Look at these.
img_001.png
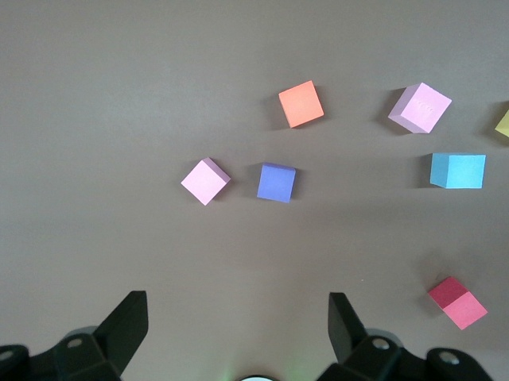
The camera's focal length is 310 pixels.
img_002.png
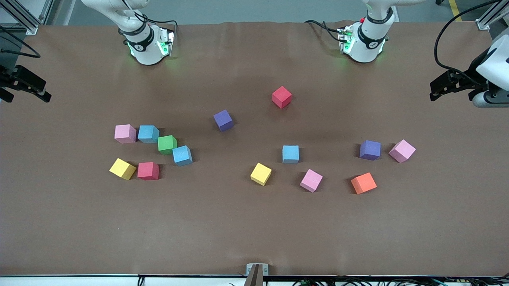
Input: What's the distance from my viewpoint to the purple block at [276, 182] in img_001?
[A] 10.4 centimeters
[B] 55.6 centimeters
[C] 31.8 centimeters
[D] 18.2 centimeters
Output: B
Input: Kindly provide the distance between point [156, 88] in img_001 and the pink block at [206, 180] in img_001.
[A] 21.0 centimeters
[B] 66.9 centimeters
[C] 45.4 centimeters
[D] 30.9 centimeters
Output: A
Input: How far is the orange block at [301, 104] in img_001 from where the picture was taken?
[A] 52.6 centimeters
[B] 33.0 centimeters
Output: A
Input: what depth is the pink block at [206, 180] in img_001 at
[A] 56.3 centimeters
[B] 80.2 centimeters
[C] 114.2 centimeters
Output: A
